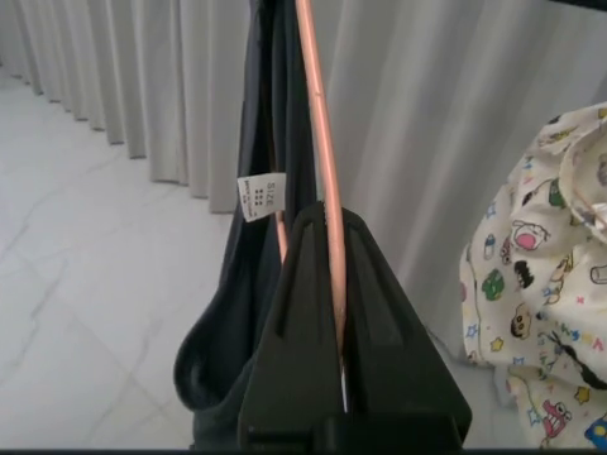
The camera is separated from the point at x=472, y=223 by 1.2 m.
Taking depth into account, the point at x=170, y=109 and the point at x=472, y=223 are 1.4 m apart.
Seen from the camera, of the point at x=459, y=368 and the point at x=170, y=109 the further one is the point at x=170, y=109.
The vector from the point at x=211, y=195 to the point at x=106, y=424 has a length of 1.0 m.
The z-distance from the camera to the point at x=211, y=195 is 1.8 m.
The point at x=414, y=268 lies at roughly 1.4 m from the camera.
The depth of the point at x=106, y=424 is 1.1 m.
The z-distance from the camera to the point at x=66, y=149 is 2.2 m.
